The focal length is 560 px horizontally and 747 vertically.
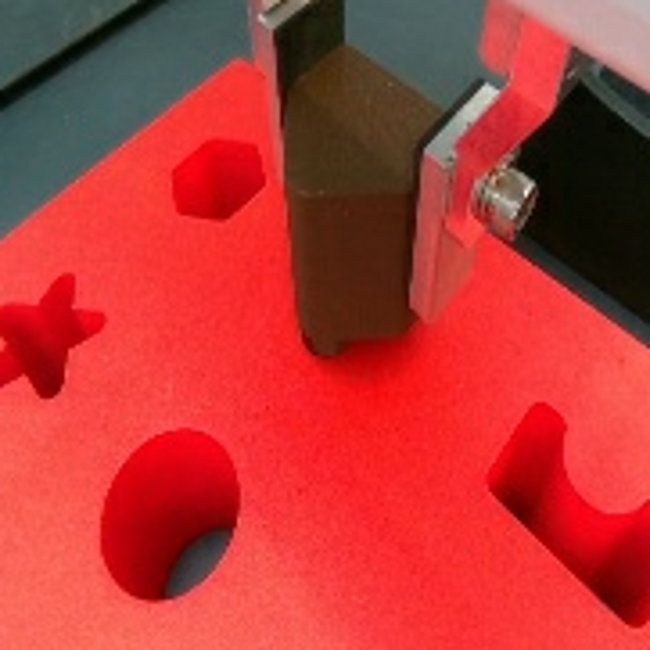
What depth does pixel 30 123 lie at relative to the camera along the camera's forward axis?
0.31 meters

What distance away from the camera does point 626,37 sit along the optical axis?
2.74 inches

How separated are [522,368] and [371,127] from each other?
0.226ft

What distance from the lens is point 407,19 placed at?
1.097 feet

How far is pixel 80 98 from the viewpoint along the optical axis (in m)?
0.32

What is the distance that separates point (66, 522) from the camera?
0.14 m

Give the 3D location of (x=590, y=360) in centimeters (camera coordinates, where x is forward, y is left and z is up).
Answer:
(15.4, -7.4, -0.8)

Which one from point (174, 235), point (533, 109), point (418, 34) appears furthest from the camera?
point (418, 34)

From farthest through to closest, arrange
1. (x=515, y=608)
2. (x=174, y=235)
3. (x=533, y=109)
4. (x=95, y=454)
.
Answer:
1. (x=174, y=235)
2. (x=95, y=454)
3. (x=515, y=608)
4. (x=533, y=109)

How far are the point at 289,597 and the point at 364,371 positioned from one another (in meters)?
0.05

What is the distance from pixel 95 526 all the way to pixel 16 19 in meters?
0.27

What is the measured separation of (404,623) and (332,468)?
34 mm

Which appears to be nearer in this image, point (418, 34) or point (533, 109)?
point (533, 109)

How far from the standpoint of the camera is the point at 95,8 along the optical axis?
33.7 cm

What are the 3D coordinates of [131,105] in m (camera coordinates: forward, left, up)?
(0.313, 0.107, 0.091)

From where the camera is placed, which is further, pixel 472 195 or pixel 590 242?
pixel 590 242

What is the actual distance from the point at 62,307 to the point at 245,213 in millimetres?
66

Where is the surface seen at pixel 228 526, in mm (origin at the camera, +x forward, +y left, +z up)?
(185, 32, -50)

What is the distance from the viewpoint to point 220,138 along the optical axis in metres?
0.21

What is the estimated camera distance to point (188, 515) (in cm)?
17.9

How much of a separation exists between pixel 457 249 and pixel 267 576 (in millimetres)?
72

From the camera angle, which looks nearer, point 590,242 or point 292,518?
point 292,518

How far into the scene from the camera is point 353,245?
122 millimetres
